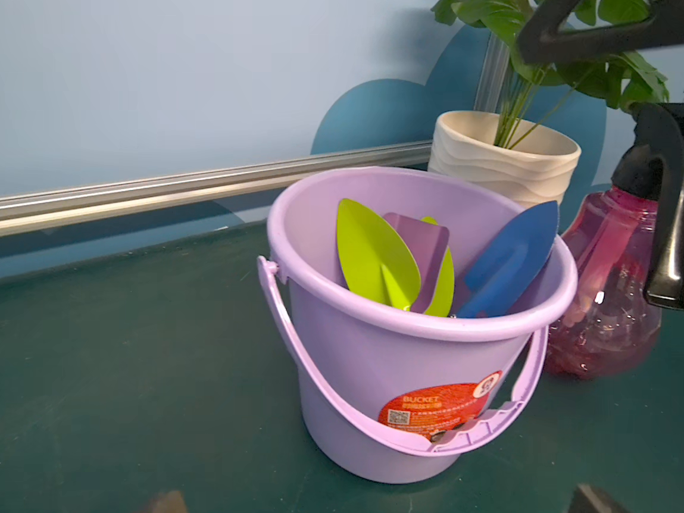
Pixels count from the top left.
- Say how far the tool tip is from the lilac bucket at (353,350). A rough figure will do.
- Close to 120 mm.
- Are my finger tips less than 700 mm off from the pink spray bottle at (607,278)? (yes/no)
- Yes.
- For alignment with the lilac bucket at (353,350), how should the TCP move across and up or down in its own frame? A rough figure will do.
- The in-plane displacement from the gripper axis to the lilac bucket at (353,350) amounts to 13 mm to the left and 45 mm down.
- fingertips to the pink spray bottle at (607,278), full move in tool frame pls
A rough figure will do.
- Move 212 mm to the right, 86 mm down and 262 mm forward.
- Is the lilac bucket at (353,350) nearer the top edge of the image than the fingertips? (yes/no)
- Yes.
